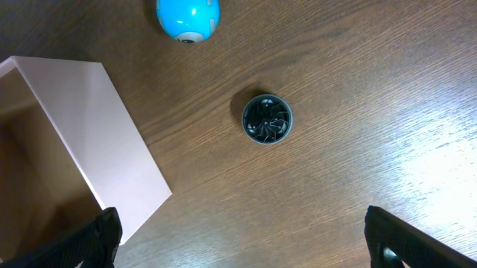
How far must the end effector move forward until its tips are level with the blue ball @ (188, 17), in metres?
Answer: 0.161
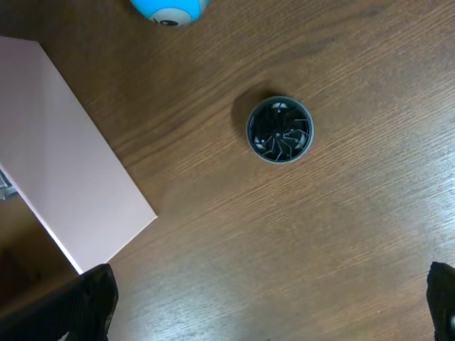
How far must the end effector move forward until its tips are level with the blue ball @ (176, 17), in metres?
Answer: 0.161
